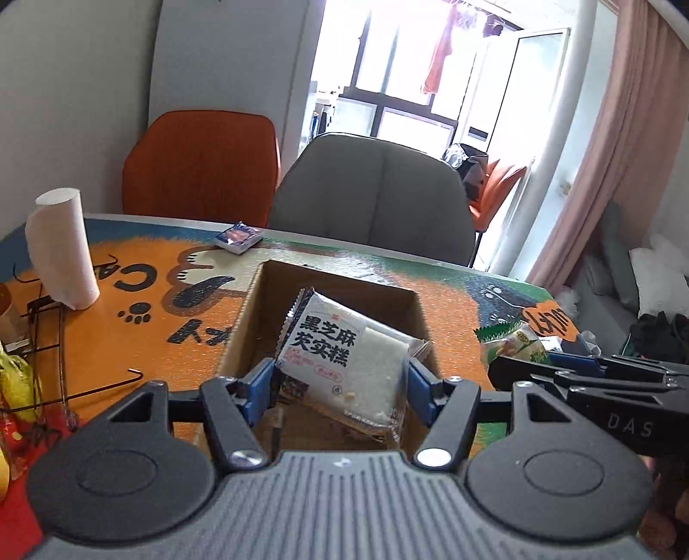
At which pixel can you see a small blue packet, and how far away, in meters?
(238, 236), 0.483 meters

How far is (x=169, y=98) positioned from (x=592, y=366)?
3.648ft

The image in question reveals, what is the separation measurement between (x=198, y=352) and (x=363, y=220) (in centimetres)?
52.7

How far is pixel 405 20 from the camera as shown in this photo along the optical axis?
2201 millimetres

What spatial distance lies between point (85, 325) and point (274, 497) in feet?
1.229

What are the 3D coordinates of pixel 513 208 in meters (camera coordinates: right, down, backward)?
(1.089, -0.509, -1.776)

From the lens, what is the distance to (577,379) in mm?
112

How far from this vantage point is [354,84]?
2.603 m

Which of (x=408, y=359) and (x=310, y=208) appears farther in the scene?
(x=310, y=208)

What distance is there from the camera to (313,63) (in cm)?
74.1

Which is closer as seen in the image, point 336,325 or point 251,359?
point 336,325

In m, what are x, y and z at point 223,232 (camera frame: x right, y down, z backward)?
(-0.188, -0.090, -0.483)

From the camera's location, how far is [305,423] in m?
0.266

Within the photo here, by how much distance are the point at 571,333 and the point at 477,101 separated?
9.642ft

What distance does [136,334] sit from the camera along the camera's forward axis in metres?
0.303

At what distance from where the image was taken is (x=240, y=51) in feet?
2.286

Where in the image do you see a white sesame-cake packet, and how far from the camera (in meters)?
(342,360), 0.132 meters

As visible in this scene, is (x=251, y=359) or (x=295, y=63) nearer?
(x=251, y=359)

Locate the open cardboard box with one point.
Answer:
[246,321]

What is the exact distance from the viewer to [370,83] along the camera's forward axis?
2619 millimetres
